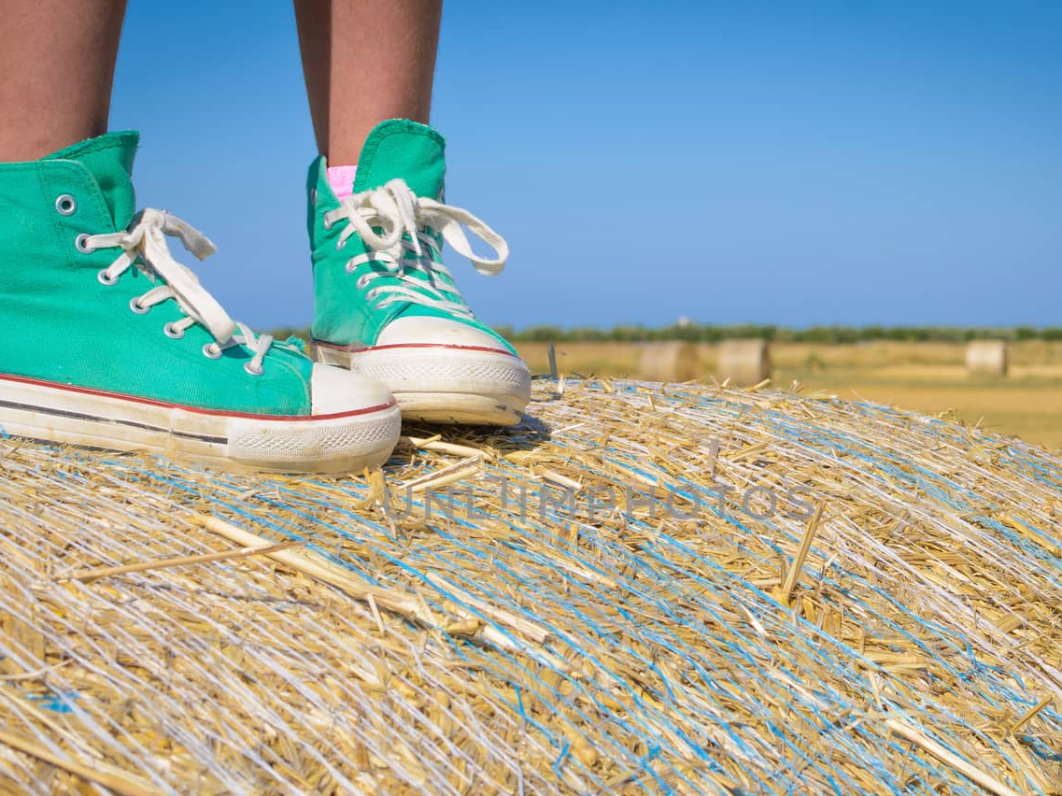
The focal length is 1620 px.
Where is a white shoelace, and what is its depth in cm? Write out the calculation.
Location: (177, 281)
Opposite edges: (123, 231), (262, 365)
Size in pixels = √((262 − 123)² + (365 − 231)²) = 193 px
Real size ≈ 9.5 cm
Distance from the camera = focal length × real size ÷ size in pixels = 1620 × 9.5 ÷ 193 = 79.7 cm
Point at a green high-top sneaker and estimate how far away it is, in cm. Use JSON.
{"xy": [98, 329], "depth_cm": 77.6}
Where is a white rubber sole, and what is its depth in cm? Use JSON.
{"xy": [134, 420], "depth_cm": 77.6}
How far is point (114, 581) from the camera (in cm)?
66.9
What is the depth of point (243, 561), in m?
0.694
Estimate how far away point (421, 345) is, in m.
0.835
